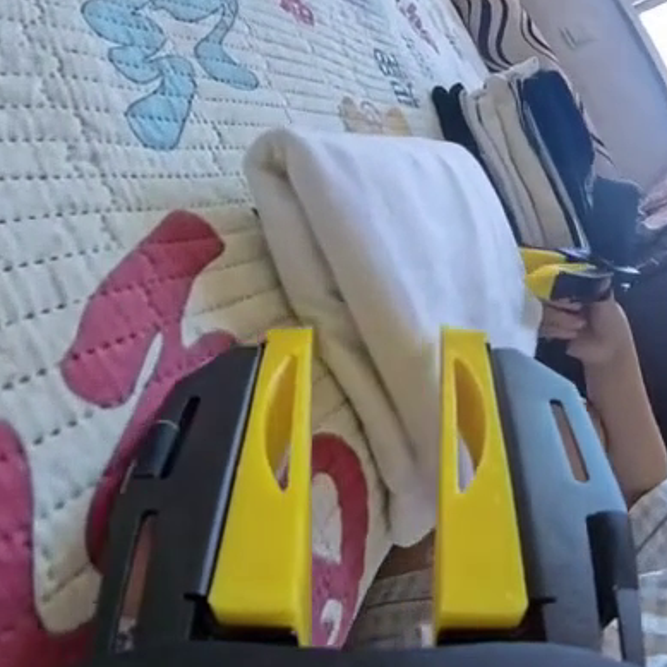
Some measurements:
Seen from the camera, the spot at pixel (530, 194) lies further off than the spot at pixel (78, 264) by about 44.9 cm.
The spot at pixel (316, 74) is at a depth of 33.5 cm.
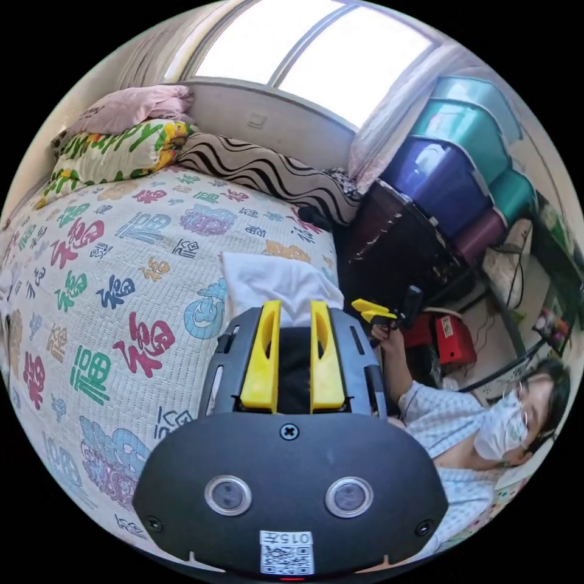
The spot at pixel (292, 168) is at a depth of 75.6 cm.
